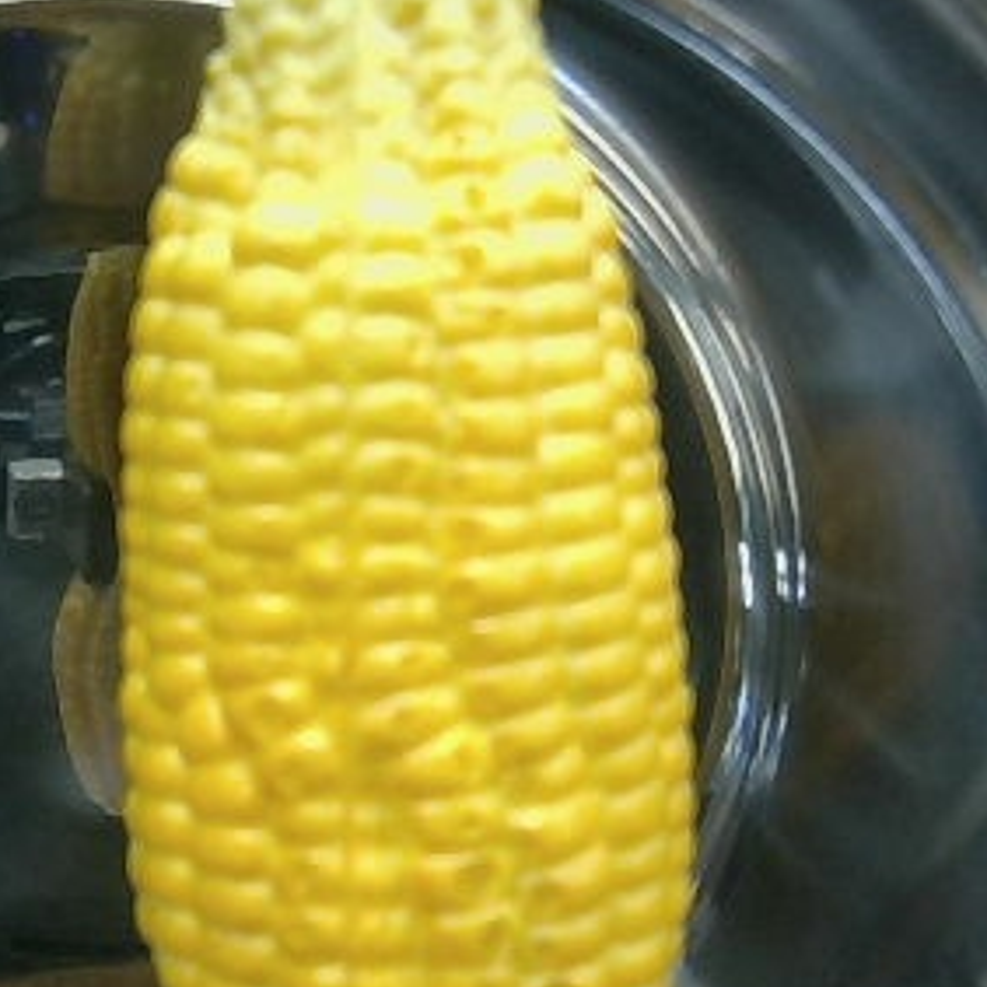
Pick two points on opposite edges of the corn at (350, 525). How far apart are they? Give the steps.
Actual size ≈ 4.1 cm
Edge pixels: (124, 529), (666, 520)
Apparent size = √((666 − 124)² + (529 − 520)²) = 542 px
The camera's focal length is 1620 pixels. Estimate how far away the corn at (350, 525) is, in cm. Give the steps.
Depth = focal length × actual size ÷ apparent size = 1620 × 4.1 ÷ 542 = 12.3 cm
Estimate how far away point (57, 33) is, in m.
0.174
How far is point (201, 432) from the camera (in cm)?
11.7
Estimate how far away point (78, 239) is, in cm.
22.8
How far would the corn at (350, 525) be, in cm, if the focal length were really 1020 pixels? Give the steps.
Depth = focal length × actual size ÷ apparent size = 1020 × 4.1 ÷ 542 = 7.7 cm
